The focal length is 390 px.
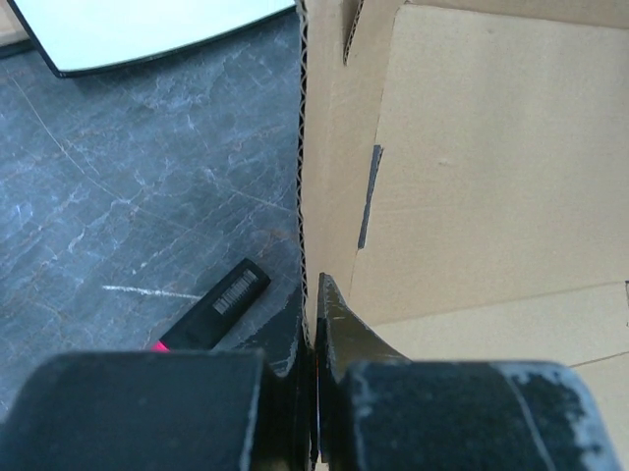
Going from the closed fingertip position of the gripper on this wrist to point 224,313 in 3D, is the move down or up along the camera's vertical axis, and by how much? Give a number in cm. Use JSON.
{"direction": "down", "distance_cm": 2.9}

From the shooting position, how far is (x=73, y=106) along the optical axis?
0.26 metres

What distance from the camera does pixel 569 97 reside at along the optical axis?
0.21 metres

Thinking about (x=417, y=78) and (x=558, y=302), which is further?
(x=558, y=302)

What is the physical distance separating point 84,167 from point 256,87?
0.14 meters

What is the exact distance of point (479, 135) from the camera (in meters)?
0.21

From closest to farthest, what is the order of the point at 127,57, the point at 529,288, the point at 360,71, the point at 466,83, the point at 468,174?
the point at 360,71 < the point at 466,83 < the point at 468,174 < the point at 127,57 < the point at 529,288

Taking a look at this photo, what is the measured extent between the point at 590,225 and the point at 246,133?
26.1 cm

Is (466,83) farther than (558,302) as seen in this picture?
No

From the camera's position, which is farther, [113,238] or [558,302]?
[558,302]

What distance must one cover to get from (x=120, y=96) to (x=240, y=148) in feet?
0.30

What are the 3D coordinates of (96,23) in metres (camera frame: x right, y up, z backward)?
(-0.145, 0.139, -0.246)

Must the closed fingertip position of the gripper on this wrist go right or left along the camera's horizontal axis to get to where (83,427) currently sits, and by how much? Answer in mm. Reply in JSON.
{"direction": "left", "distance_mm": 18}

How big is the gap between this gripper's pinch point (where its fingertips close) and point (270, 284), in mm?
119

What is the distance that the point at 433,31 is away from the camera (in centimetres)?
17.1

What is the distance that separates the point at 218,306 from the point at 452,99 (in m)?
0.18

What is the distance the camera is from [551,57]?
0.20 meters

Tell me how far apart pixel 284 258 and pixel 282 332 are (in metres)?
0.18

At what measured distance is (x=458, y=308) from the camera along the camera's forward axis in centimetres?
28.1

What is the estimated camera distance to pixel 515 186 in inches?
9.32

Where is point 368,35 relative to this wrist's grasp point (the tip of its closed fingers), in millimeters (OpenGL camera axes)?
(21, 101, -8)

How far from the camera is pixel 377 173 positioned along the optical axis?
0.20 meters

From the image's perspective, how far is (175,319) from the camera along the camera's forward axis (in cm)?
24.3

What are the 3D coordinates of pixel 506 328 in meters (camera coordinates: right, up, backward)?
(0.142, -0.070, -0.292)

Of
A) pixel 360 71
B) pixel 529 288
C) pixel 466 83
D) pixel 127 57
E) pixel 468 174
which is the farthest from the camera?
pixel 529 288

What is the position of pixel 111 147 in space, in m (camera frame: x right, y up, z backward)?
(-0.142, 0.061, -0.260)

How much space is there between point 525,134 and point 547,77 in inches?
1.23
